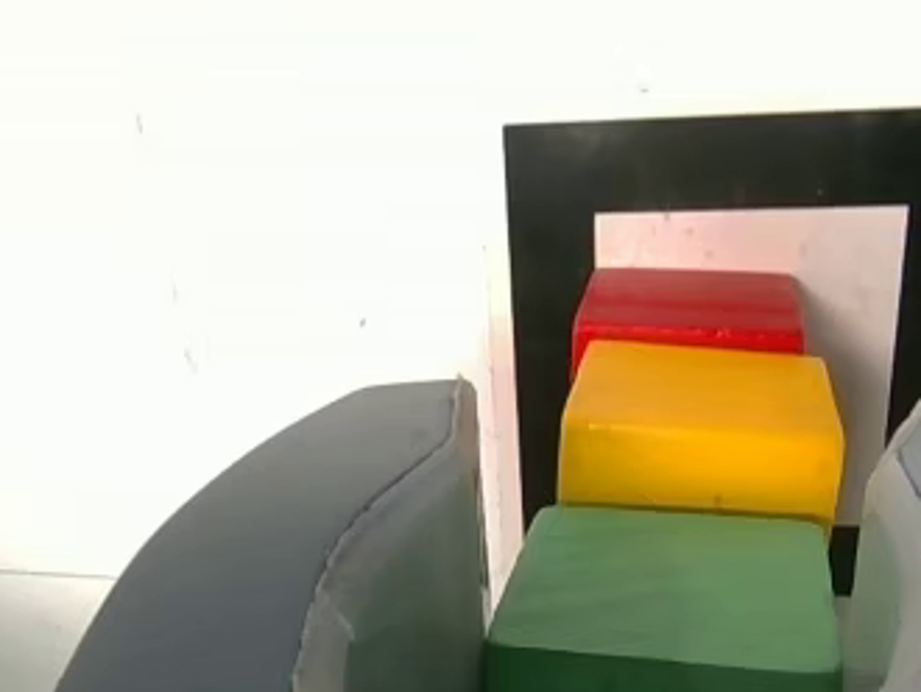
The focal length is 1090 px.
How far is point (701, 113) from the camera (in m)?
0.21
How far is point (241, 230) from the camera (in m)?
0.24
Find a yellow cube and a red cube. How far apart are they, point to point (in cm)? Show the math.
Yellow cube: pixel (699, 425), depth ≈ 15.8 cm
Red cube: pixel (693, 311), depth ≈ 19.8 cm
Difference across the image ≈ 2.4 cm
Depth difference = 19.8 - 15.8 = 4.0 cm
Total distance = √(difference across the image² + depth difference²) = √(2.4² + 4.0²) = 4.7 cm
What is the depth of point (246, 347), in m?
0.25
